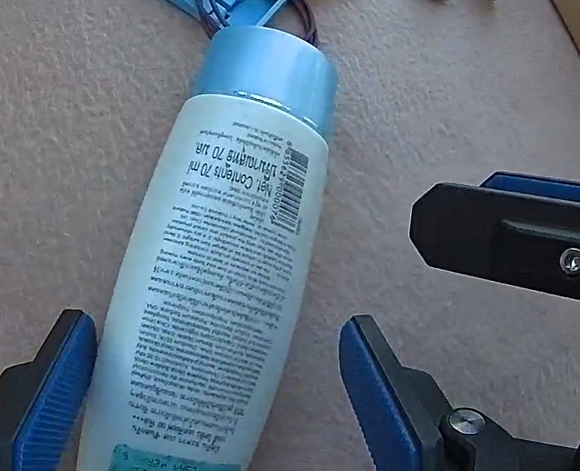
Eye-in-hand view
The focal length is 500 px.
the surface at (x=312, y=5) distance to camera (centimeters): 19
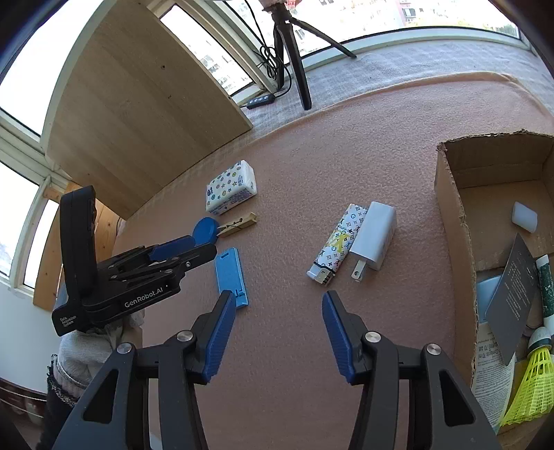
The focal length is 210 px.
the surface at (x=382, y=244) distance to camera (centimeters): 15
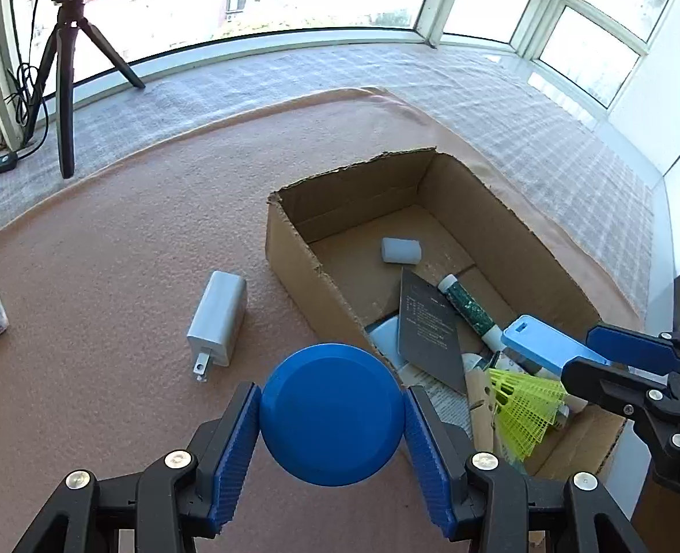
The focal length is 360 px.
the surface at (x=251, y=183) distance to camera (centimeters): 31
